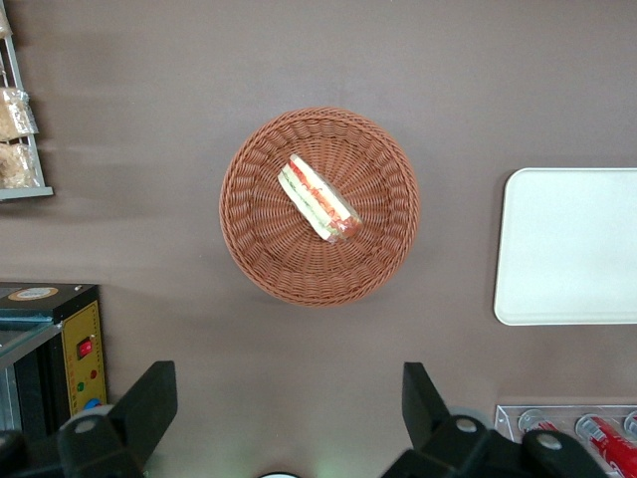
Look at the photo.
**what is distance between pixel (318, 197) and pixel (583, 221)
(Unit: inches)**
About 17.8 in.

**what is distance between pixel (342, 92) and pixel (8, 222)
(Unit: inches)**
About 22.4 in.

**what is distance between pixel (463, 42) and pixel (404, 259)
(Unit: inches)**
About 13.3 in.

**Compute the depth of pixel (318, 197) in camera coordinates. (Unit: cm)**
About 51.8 cm.

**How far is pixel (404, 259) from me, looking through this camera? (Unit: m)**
About 0.584 m.

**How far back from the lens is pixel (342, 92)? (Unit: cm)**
About 58.6 cm.

